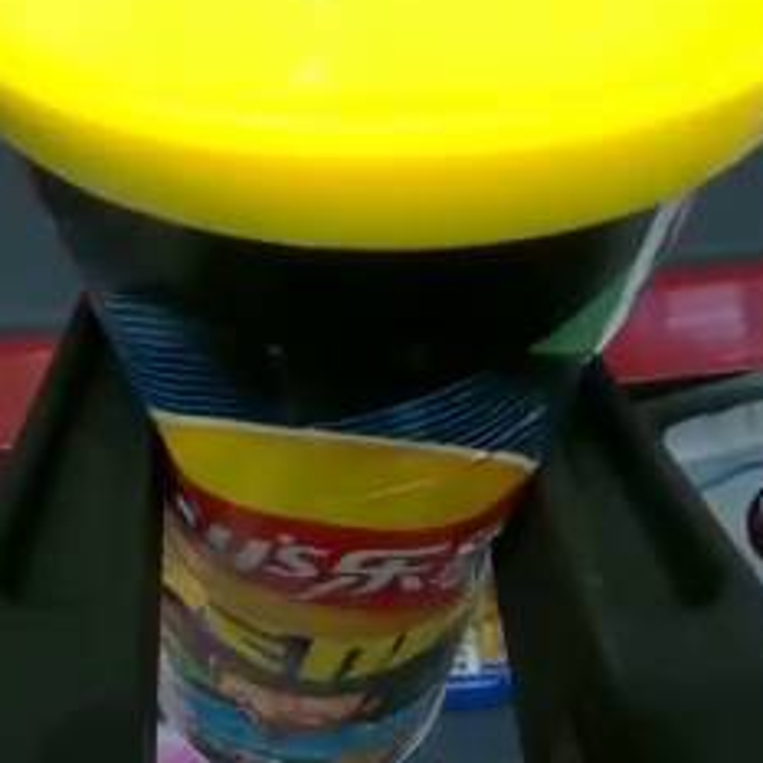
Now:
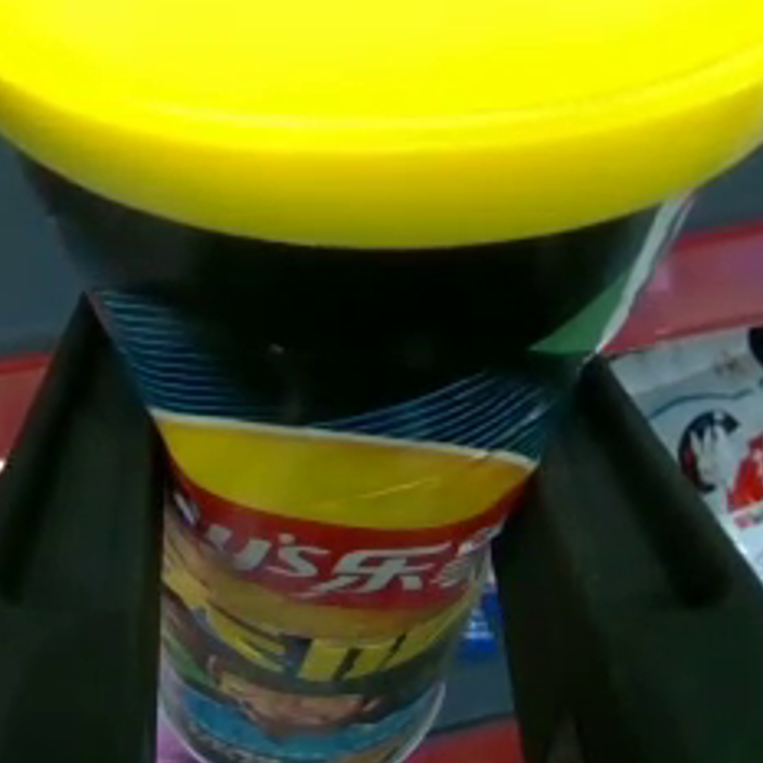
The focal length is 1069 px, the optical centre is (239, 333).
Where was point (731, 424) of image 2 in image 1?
out of view
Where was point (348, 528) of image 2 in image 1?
on the gripper
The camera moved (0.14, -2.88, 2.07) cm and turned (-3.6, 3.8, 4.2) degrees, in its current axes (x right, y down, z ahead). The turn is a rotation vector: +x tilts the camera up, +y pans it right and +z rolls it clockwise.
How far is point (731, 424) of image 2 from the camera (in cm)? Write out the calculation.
In image 1: out of view, so can't triangulate
Depth ≈ 78.1 cm
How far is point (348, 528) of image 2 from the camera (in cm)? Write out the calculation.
In image 1: it moves with the camera, so can't triangulate
Depth ≈ 8.6 cm
